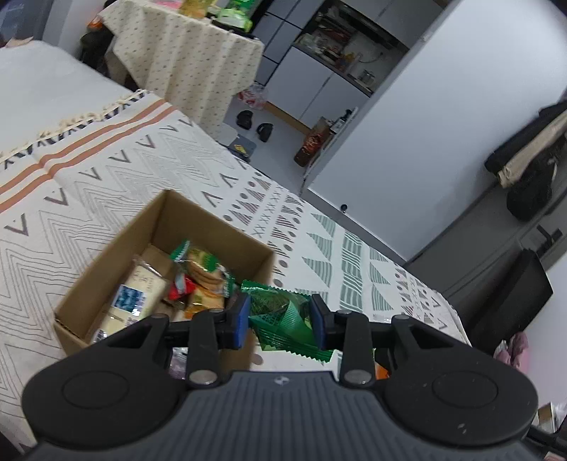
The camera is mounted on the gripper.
> Which is further into the scene, the spot at pixel column 99, row 243 or the spot at pixel column 306, row 142?
the spot at pixel column 306, row 142
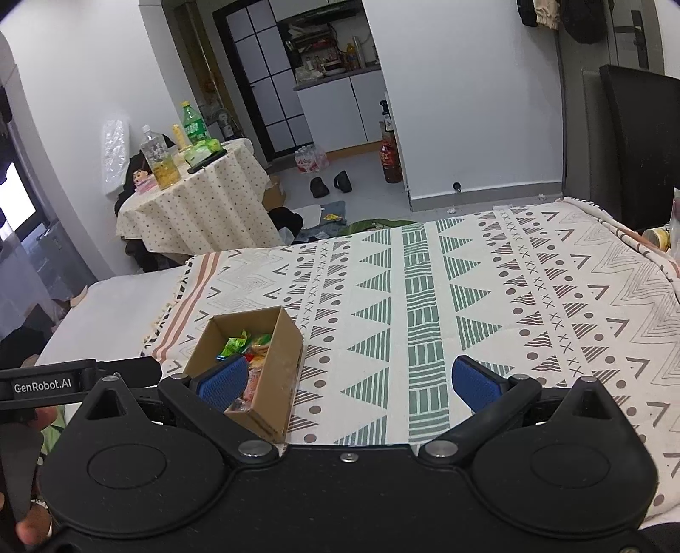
> Which is further into the scene, the spot at pixel column 211, row 292 or the spot at pixel column 354, row 162?
the spot at pixel column 354, row 162
